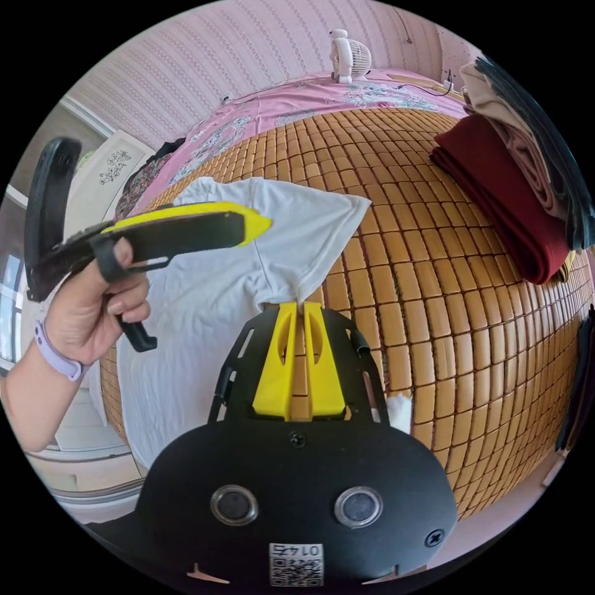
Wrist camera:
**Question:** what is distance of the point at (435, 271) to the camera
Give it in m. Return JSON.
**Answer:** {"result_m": 0.151}

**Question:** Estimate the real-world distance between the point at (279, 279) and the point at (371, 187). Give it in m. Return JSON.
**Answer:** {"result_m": 0.178}

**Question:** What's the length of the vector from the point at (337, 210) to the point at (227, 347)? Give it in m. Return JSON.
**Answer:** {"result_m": 0.222}

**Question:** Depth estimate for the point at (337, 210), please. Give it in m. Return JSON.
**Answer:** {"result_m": 0.200}

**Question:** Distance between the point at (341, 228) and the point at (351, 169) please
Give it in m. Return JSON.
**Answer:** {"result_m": 0.119}

